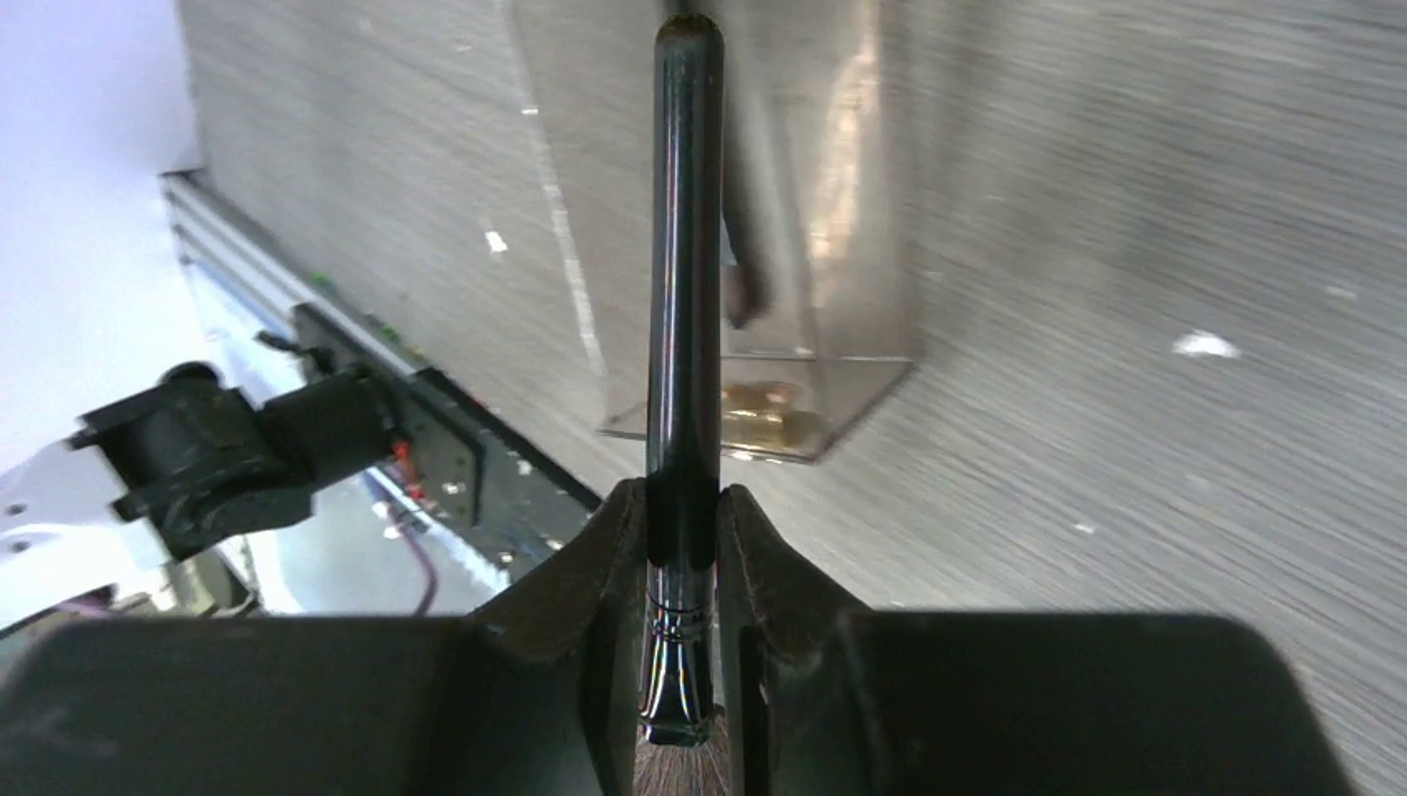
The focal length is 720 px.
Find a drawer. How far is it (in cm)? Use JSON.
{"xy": [838, 201], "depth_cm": 22.1}
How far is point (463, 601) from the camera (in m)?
0.51
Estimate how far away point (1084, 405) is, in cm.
19.8
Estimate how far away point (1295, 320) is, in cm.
16.2
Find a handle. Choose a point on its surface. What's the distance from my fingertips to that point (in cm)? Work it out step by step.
Where the fingertips would meet: at (680, 494), depth ≈ 14.9 cm
Handle: at (684, 251), depth ≈ 12.6 cm
Forward = object depth - fingertip depth = 12.6 - 14.9 = -2.3 cm
Right of the fingertips ≈ 0.1 cm
Down from the fingertips ≈ -4.5 cm
Straight-line distance = √(forward² + right² + down²) = √((-2.3)² + 0.1² + (-4.5)²) = 5.1 cm
